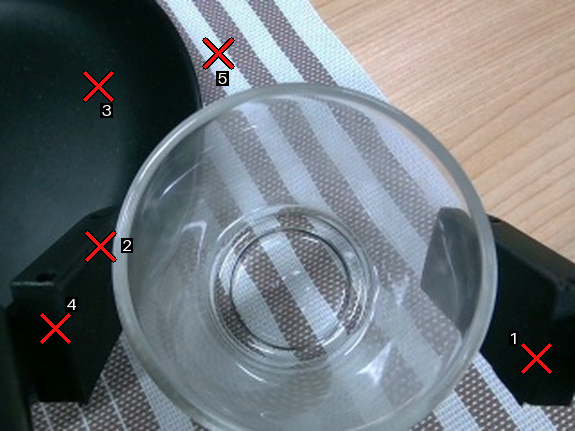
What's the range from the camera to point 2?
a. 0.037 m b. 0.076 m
b
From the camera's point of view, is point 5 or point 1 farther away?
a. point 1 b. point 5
b
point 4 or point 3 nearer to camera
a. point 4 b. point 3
a
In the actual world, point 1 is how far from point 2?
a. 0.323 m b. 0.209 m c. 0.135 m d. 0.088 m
d
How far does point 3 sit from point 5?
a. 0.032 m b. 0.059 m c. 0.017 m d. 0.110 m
b
